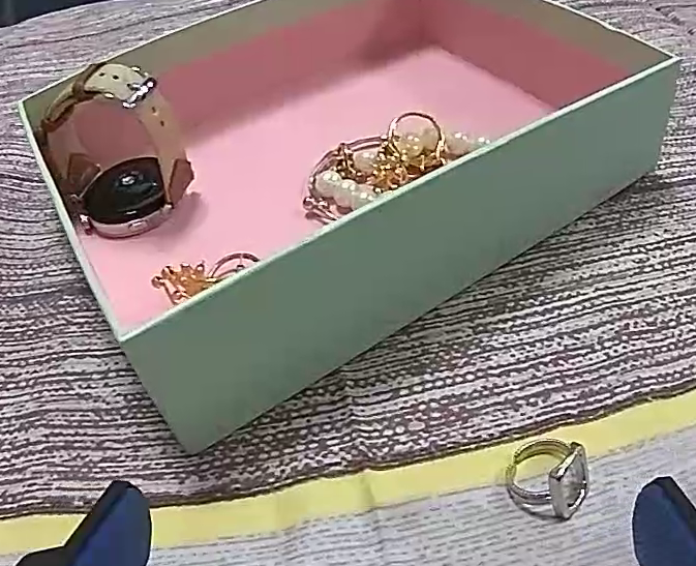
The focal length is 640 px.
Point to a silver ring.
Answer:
[551, 481]

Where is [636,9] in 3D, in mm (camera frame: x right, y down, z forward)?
(170, -166, 328)

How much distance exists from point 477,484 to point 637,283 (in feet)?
0.29

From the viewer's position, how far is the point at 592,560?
0.418 ft

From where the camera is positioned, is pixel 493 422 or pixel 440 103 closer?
pixel 493 422

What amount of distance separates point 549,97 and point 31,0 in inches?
30.34

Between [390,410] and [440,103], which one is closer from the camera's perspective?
[390,410]

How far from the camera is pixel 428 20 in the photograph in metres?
0.30

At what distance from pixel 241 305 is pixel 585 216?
0.13 metres

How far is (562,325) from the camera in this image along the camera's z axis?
0.587 ft

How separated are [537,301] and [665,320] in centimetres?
4.1

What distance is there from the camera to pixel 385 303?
0.559ft

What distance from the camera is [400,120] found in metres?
0.26

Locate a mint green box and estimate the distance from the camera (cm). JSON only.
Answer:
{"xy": [412, 279], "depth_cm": 17.2}

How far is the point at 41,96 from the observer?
0.722 feet

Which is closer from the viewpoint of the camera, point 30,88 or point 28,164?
point 28,164

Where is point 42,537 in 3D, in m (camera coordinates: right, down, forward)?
(-0.079, 0.064, 0.141)

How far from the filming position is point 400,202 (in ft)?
0.49

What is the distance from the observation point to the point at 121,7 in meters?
0.40
